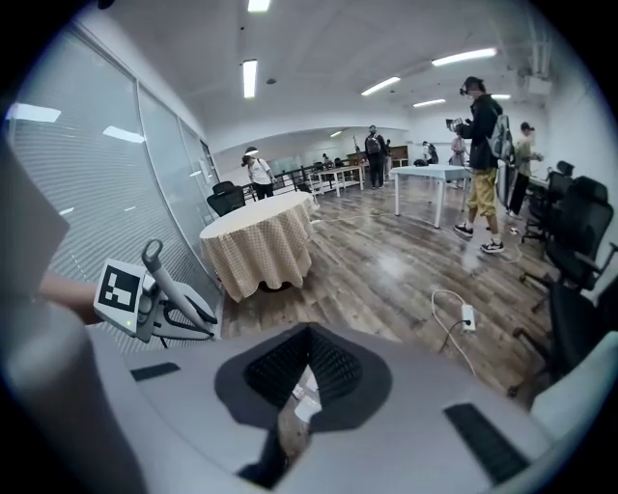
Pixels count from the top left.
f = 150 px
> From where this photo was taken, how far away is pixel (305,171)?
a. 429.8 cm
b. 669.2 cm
a. 429.8 cm
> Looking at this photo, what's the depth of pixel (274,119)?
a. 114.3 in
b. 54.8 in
a. 114.3 in
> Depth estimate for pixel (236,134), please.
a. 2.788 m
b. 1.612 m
a. 2.788 m
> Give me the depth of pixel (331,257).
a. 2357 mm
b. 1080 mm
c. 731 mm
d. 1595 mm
d. 1595 mm
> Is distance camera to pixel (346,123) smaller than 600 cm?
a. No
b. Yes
b. Yes
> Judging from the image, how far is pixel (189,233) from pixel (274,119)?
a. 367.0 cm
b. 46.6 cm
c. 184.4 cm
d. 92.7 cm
a. 367.0 cm
